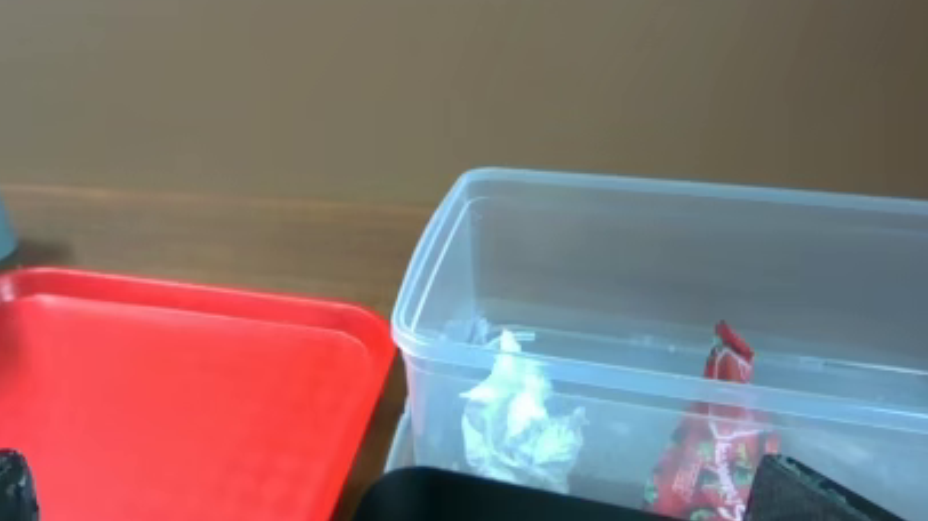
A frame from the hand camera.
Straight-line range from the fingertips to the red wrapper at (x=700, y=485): 9 in.
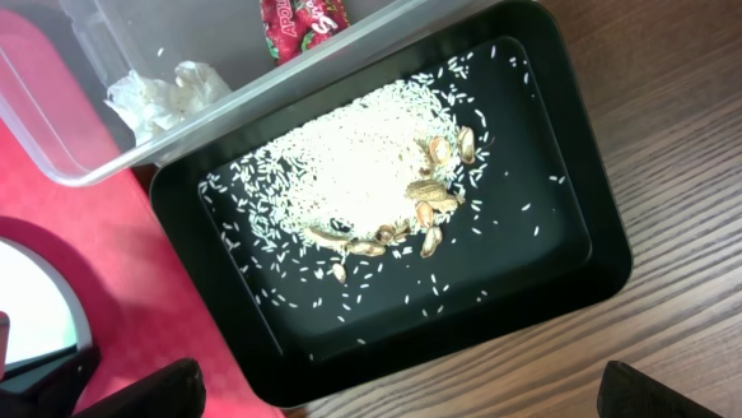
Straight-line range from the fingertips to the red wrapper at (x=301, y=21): 9 in.
